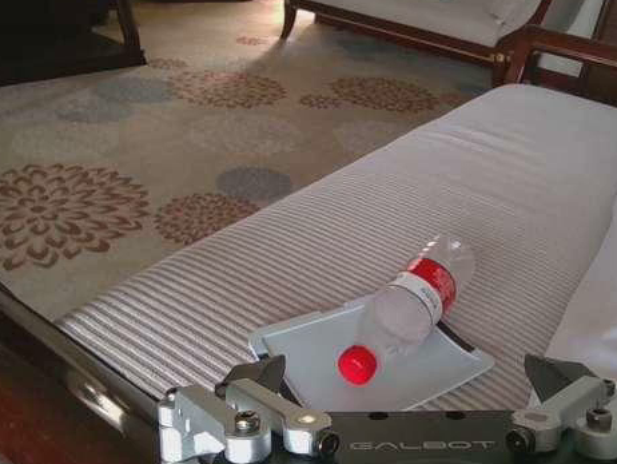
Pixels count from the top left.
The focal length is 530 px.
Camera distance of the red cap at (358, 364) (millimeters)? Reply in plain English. The red cap at (358, 364) lies at roughly 452 mm from the camera.
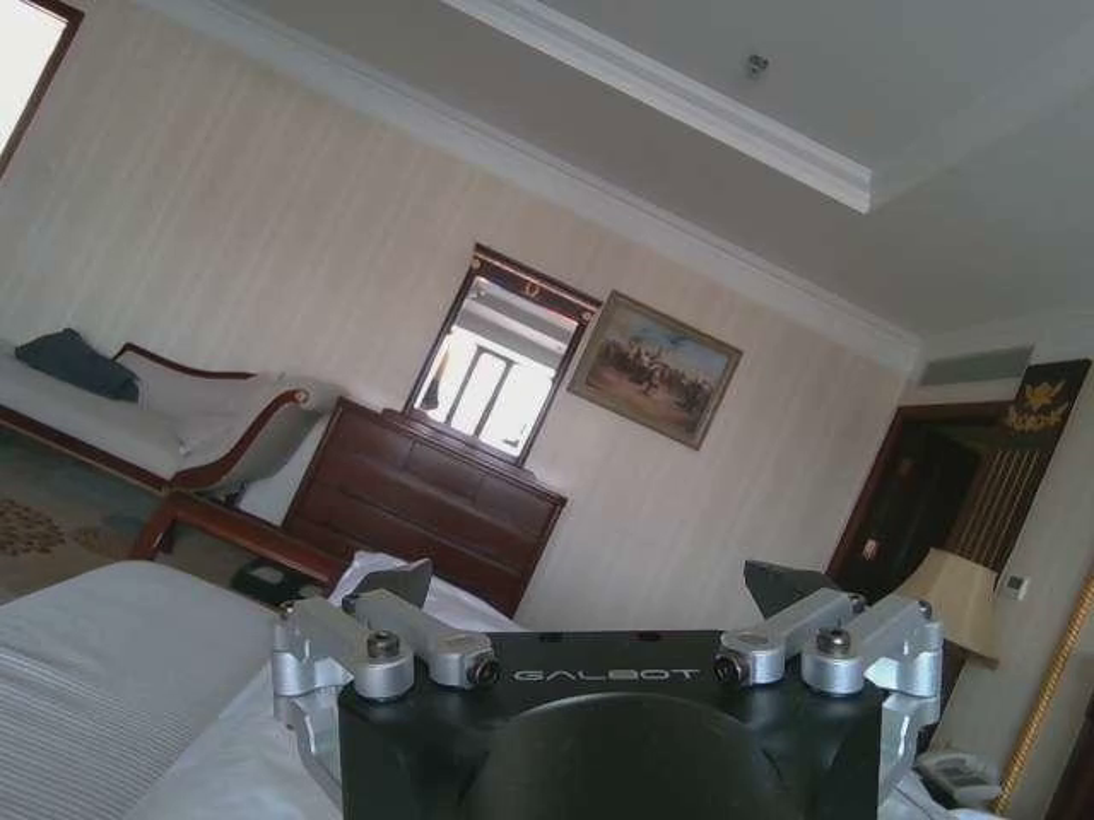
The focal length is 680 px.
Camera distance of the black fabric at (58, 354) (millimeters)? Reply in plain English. The black fabric at (58, 354) lies at roughly 3052 mm from the camera.
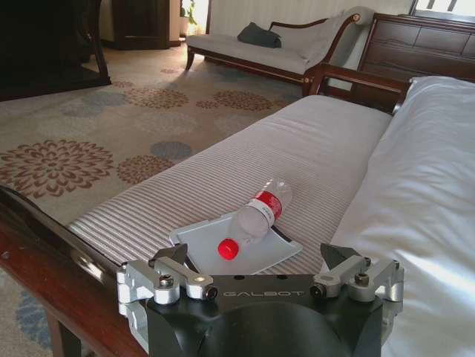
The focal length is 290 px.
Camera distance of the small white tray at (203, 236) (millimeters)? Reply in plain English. The small white tray at (203, 236) lies at roughly 526 mm from the camera.
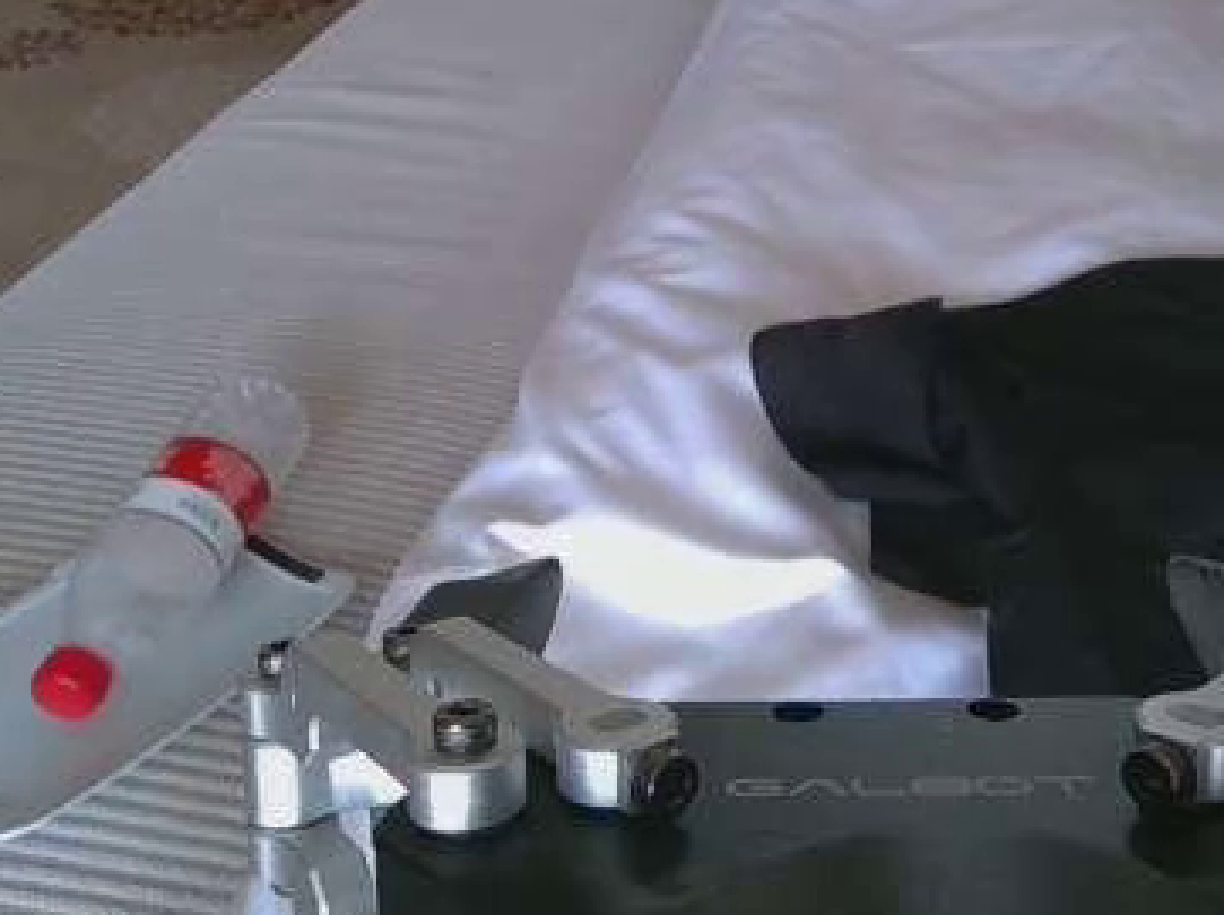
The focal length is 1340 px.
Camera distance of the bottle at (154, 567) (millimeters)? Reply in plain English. The bottle at (154, 567) lies at roughly 662 mm from the camera.
